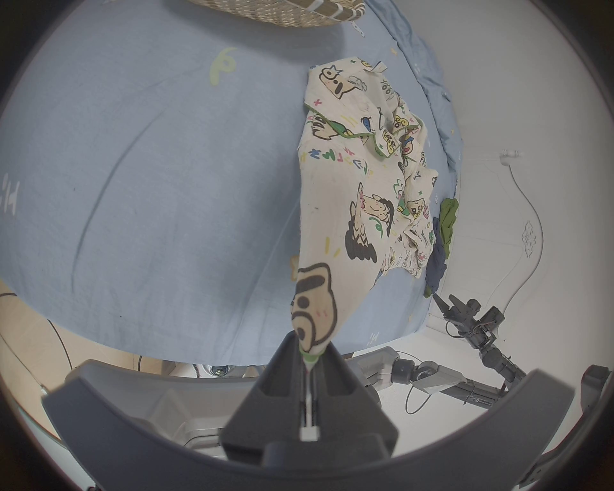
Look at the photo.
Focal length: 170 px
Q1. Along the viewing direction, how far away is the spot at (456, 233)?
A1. Approximately 85.4 centimetres.

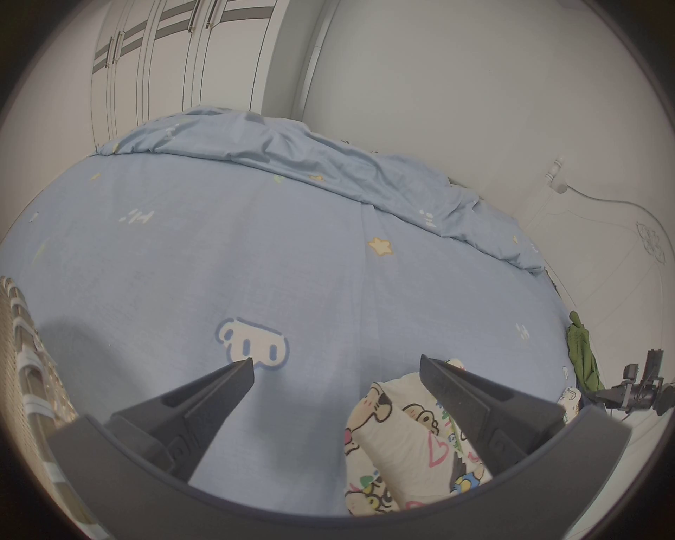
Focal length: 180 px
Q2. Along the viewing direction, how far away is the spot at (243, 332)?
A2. Approximately 12.0 centimetres.

